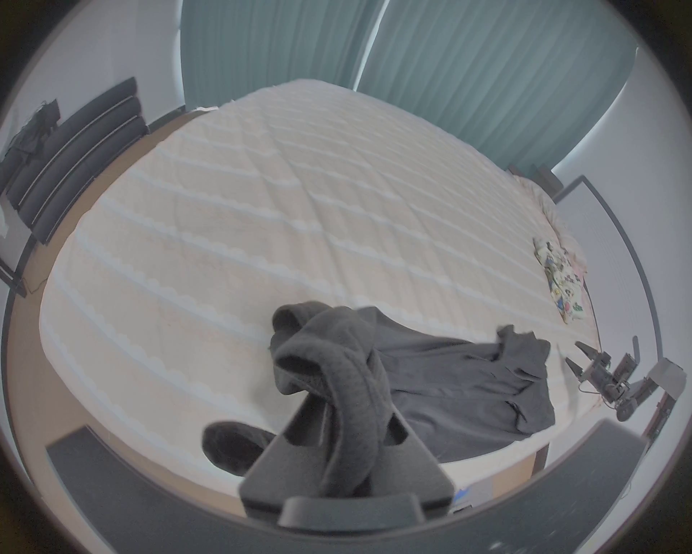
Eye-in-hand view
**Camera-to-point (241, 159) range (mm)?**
It's roughly 284 mm from the lens.

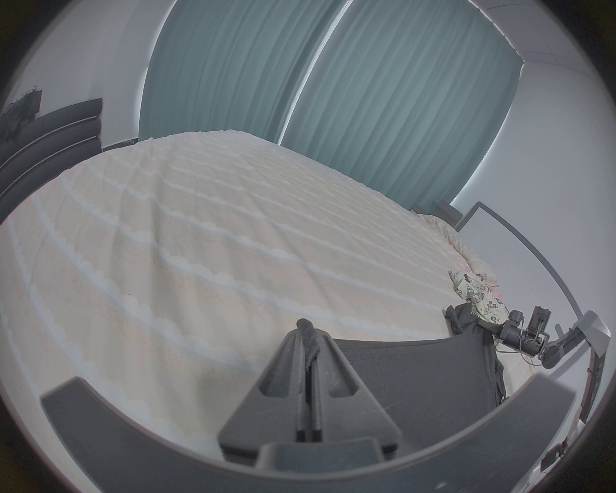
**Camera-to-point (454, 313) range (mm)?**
It's roughly 295 mm from the lens.

